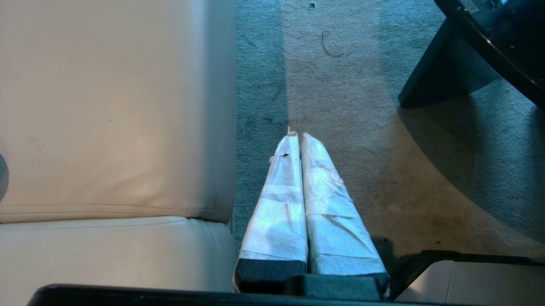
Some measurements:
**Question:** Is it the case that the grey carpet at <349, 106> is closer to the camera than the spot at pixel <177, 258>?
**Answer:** no

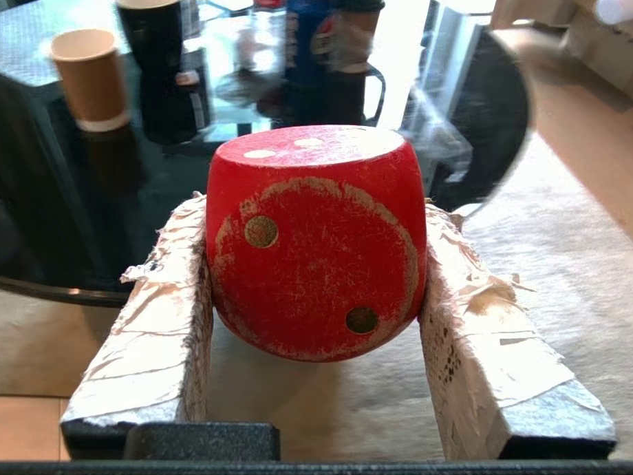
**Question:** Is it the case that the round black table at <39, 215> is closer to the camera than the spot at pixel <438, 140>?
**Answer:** yes

